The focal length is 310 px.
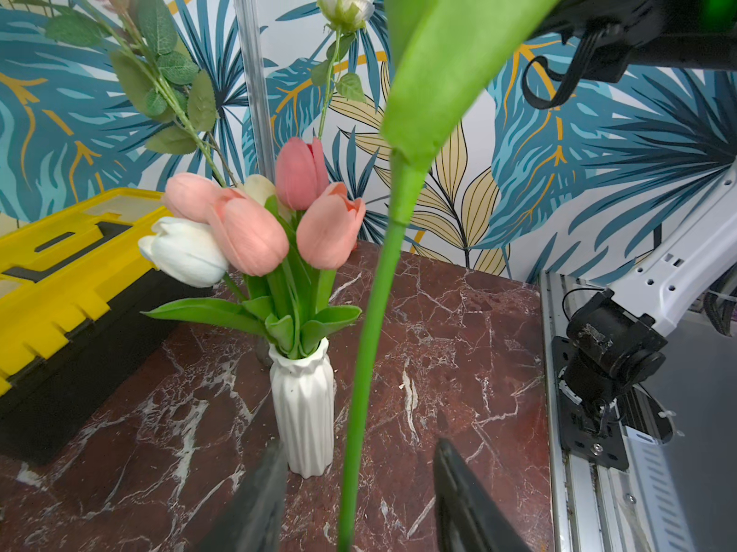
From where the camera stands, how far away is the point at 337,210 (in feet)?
0.524

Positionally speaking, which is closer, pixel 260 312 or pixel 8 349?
pixel 260 312

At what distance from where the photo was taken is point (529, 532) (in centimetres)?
33.4

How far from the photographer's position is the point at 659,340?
1.176 ft

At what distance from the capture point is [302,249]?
0.574 feet

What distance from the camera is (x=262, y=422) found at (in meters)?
0.405

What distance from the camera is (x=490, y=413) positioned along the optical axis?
1.439 ft

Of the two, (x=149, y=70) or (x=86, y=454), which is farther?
(x=86, y=454)

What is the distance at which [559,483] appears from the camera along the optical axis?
0.374 metres

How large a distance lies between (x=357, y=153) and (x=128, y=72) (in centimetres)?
50.4

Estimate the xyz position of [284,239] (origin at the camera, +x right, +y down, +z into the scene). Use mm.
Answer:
(-47, -19, 171)

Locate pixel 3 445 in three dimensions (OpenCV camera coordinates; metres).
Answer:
(-0.391, 0.170, 0.317)

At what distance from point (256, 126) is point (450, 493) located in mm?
890

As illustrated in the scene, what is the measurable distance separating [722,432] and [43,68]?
104.6cm

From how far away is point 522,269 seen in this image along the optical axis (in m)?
0.745

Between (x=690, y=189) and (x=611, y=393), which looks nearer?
(x=611, y=393)

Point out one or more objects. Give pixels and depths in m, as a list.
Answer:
- white ribbed vase (302, 406): 0.280 m

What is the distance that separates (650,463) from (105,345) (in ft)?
2.295
